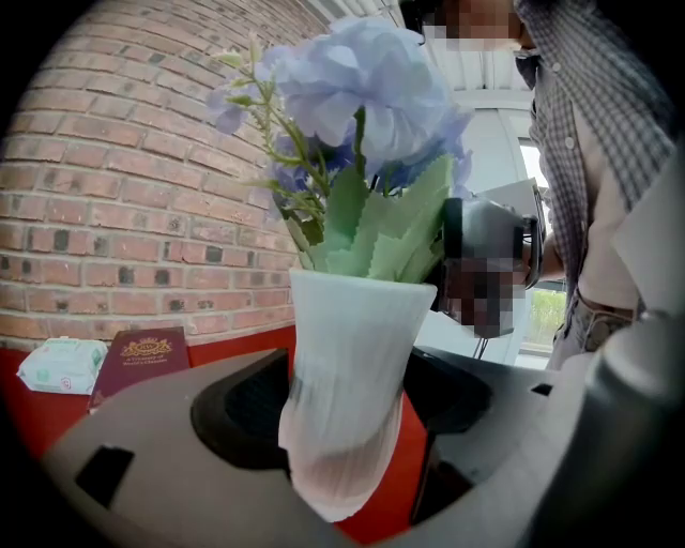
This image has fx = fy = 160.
> Which would the camera see as farther away: pixel (485, 181) or pixel (366, 313)? Reply in plain English.
Pixel (485, 181) lies farther out.
> is pixel (353, 264) behind pixel (478, 156) depth-wise
No.
> Compare the depth of pixel (294, 390) and pixel (196, 277); which is closer to the camera? Reply in plain English.
Pixel (294, 390) is nearer the lens.
> What distance is pixel (238, 221) from the camera at? (in cm) A rough figure will do. Reply in plain English.
It's roughly 37 cm from the lens.
> Quick check: how far is pixel (353, 264) from pixel (478, 156)? (in cm) A rough figure will do. Reply in plain English.
Roughly 184 cm in a straight line.
